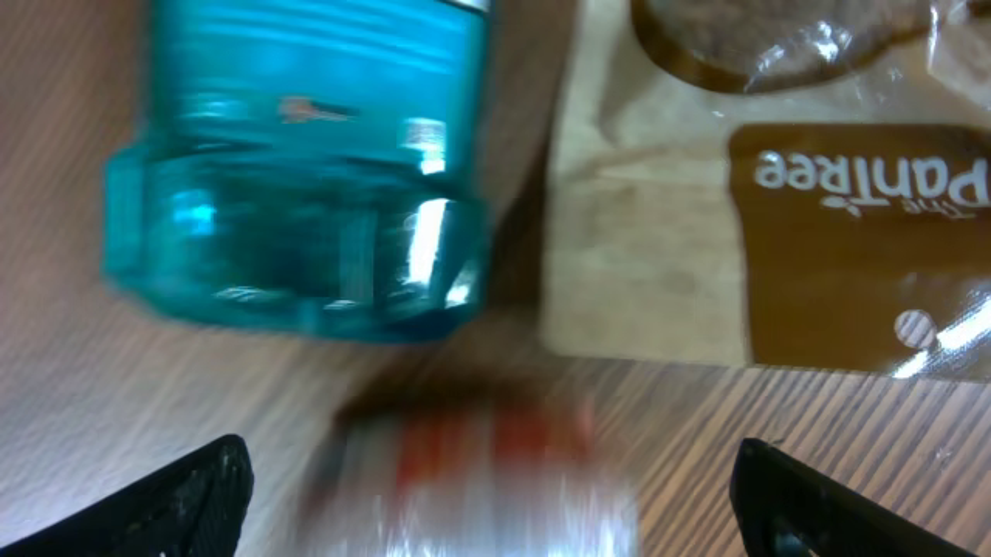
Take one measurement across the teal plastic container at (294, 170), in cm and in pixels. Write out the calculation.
True span ≈ 7.2 cm
Opposite edges: (105, 165), (472, 172)
Apparent span = sqrt((472 - 105)^2 + (172 - 165)^2) = 367 px
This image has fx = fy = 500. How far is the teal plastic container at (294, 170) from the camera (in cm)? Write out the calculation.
Depth = focal length * true span / apparent span = 500 * 7.2 / 367 = 9.8 cm
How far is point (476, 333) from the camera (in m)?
0.14
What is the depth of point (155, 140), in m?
0.10
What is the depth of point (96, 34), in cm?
12.1
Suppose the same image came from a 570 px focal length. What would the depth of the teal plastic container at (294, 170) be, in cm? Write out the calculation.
Depth = focal length * true span / apparent span = 570 * 7.2 / 367 = 11.2 cm
